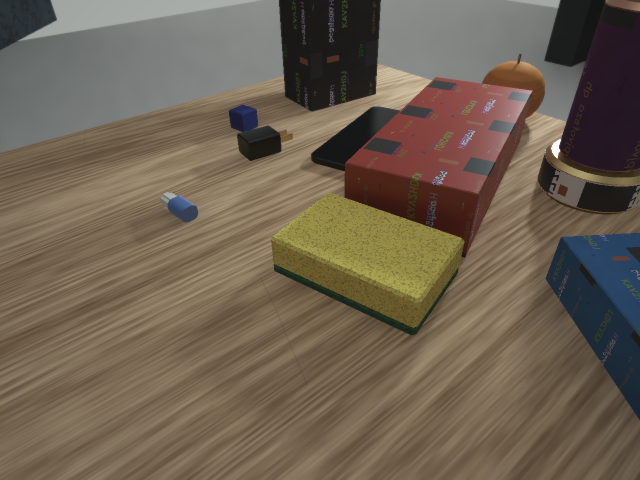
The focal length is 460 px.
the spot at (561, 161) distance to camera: 38.7 centimetres.
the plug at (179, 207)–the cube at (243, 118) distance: 17.8 centimetres.
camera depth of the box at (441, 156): 35.3 centimetres.
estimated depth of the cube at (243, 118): 51.8 centimetres.
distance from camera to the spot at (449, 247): 30.4 centimetres.
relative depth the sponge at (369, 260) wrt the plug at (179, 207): -8.6 centimetres.
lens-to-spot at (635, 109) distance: 33.3 centimetres.
